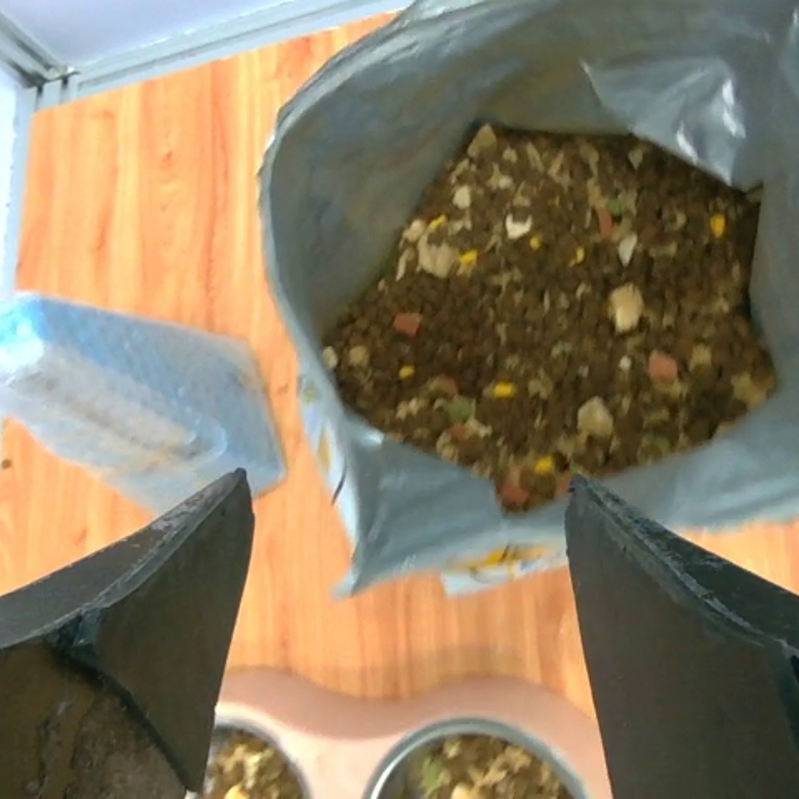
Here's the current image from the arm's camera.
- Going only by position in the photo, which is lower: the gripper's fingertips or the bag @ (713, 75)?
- The gripper's fingertips are lower in the photo.
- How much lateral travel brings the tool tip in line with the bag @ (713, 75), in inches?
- Probably 4.0 in right.
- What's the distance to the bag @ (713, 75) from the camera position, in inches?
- The camera is 9.6 in from the bag @ (713, 75).
